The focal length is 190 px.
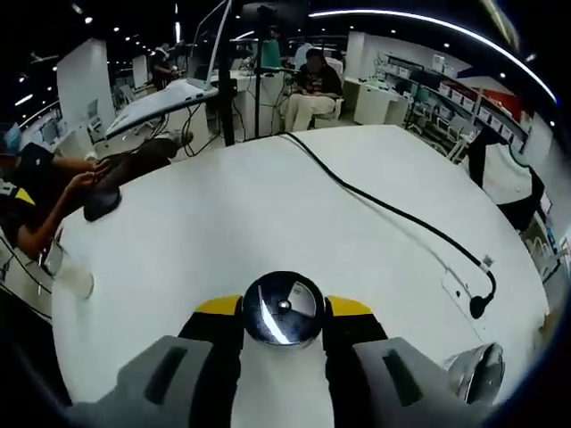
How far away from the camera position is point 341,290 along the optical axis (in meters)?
0.181

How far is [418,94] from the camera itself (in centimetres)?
204.0

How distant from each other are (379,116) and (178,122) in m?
2.949

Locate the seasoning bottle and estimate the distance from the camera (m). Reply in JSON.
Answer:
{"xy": [284, 308], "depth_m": 0.091}

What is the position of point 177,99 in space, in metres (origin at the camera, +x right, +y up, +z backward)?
(-0.227, 0.244, -0.302)

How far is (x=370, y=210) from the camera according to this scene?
0.269 metres

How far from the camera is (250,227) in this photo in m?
0.232

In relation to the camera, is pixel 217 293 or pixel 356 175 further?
pixel 356 175

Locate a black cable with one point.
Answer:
(395,210)

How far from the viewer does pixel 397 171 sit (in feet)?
1.202

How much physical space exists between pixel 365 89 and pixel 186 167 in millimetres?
3141

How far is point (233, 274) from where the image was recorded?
7.36 inches

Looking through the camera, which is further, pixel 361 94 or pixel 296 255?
pixel 361 94

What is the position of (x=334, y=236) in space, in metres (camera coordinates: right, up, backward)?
(0.064, -0.031, -0.230)

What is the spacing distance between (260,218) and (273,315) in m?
0.165

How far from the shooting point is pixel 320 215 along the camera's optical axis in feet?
0.837

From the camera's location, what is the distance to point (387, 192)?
0.307 meters

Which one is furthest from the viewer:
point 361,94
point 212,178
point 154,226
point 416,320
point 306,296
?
point 361,94
